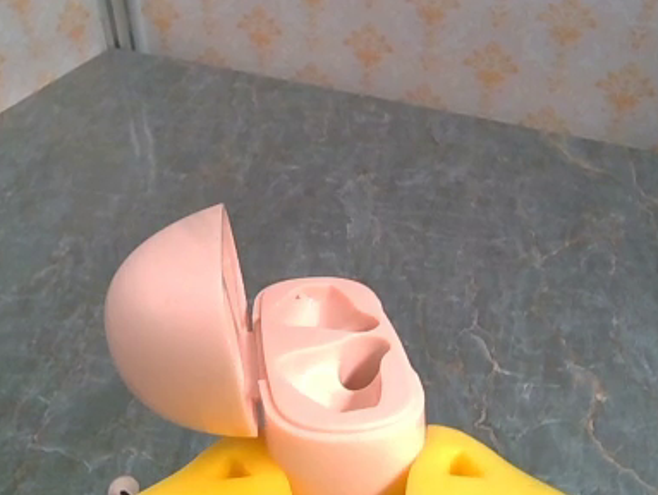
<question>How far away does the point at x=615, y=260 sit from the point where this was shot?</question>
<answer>20.8 inches</answer>
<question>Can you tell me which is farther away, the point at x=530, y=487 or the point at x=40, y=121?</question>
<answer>the point at x=40, y=121</answer>
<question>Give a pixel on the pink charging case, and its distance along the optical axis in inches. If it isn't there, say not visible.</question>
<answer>x=334, y=389, 3.6 inches</answer>
